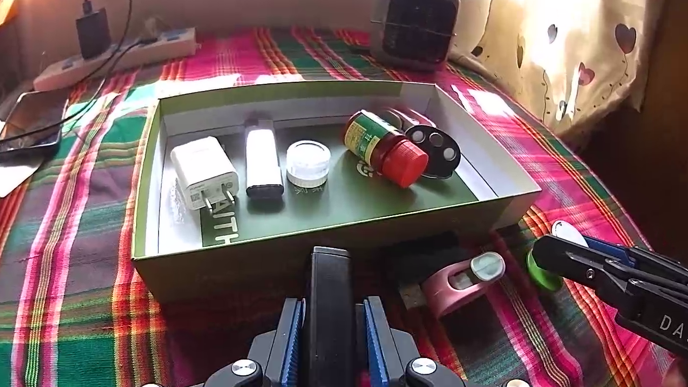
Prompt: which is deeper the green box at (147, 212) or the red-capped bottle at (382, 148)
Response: Looking at the green box at (147, 212) and the red-capped bottle at (382, 148), the one further back is the red-capped bottle.

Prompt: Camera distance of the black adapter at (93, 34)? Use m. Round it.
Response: Along the camera's viewing axis, the black adapter at (93, 34) is 0.28 meters out.

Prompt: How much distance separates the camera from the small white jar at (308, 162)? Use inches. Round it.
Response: From the viewpoint of this photo, the small white jar at (308, 162) is 7 inches away.

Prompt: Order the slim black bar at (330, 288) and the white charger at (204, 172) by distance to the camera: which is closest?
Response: The slim black bar at (330, 288) and the white charger at (204, 172) differ in depth, and the closer of them is the slim black bar.

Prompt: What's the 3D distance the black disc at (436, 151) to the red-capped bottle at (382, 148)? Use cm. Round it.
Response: The vector from the black disc at (436, 151) to the red-capped bottle at (382, 148) has a length of 5 centimeters.

